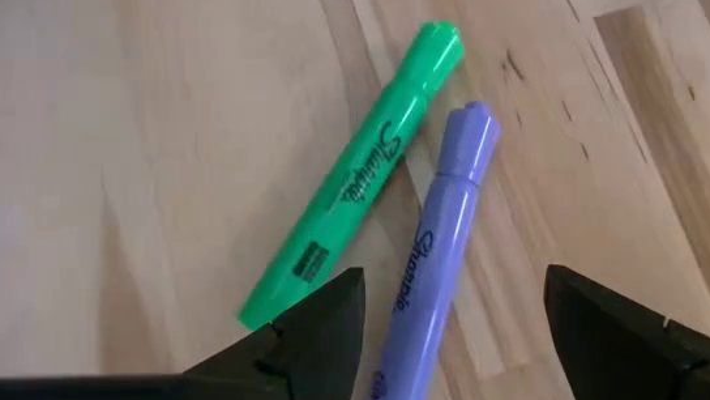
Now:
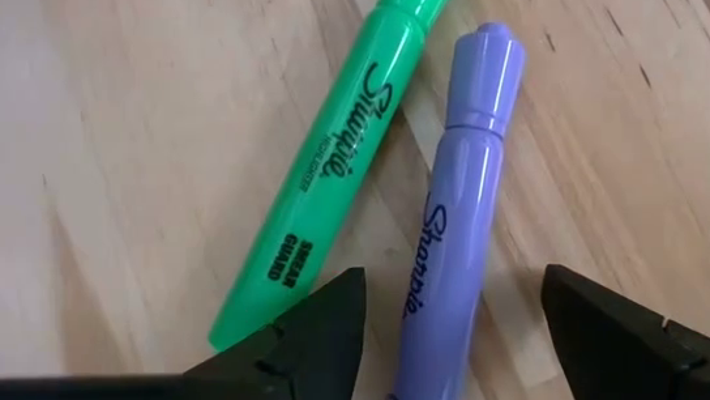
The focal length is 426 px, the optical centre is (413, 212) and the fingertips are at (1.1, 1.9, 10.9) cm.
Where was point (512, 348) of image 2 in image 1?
[471, 346]
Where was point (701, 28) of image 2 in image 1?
[627, 122]
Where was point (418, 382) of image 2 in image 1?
[399, 365]
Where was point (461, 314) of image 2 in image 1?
[436, 314]
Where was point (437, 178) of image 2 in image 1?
[427, 211]
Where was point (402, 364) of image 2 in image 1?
[391, 346]
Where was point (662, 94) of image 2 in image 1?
[596, 167]
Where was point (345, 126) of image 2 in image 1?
[363, 164]
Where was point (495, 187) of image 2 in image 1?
[469, 222]
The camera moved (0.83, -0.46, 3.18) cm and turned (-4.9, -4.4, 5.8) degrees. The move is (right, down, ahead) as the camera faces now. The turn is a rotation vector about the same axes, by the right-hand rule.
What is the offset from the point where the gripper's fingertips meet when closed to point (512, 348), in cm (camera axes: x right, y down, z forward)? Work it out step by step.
Match in image 1: (471, 346)
Lens distortion: small
Corrected for the turn = (471, 346) rotated by (4.9, 4.4, -5.8) degrees = (514, 301)
Parallax in y = 301 − 348 = -47 px
Pixels from centre = 301 − 212 = 89 px
Depth = (focal length × move down − pixels from centre × move ahead) ÷ parallax = (426 × (-0.46) − 89 × 3.18) ÷ (-47) = (-195.96 − 283.02) ÷ (-47) = -478.98 ÷ (-47) = 10.2 cm
Right of the camera = (x − centre x) × depth ÷ focal length = (512 − 413) × 10.2 ÷ 426 = 2.4 cm
Down from the camera = (y − centre y) × depth ÷ focal length = (348 − 212) × 10.2 ÷ 426 = 3.3 cm
From the fingertips = (right, down, depth) − fingertips = (2.4, 3.3, 10.2) − (1.1, 1.9, 10.9) = (1.3, 1.4, -0.7) cm
Would the fingertips close on that exact spot? maybe
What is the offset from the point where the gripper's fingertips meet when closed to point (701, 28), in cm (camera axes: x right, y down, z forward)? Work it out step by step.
Match in image 1: (627, 122)
Lens distortion: small
Corrected for the turn = (627, 122) rotated by (4.9, 4.4, -5.8) degrees = (663, 54)
Parallax in x = 663 − 701 = -38 px
Pixels from centre = 663 − 413 = 250 px
Depth = (focal length × move right − pixels from centre × move ahead) ÷ parallax = (426 × 0.83 − 250 × 3.18) ÷ (-38) = (353.58 − 795) ÷ (-38) = -441.42 ÷ (-38) = 11.6 cm
Right of the camera ≈ 8.0 cm
Down from the camera ≈ -5.1 cm
From the fingertips = (right, down, depth) − fingertips = (8.0, -5.1, 11.6) − (1.1, 1.9, 10.9) = (6.9, -7.0, 0.7) cm
Would the fingertips close on that exact spot? no
